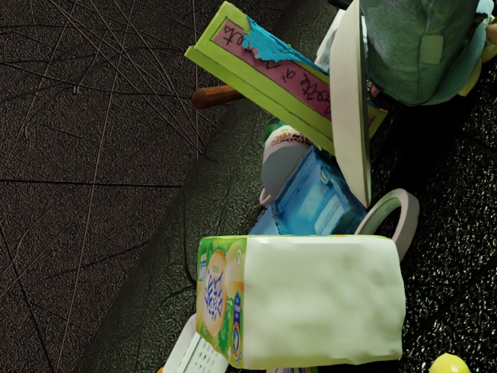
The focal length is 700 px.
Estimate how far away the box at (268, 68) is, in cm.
79.6
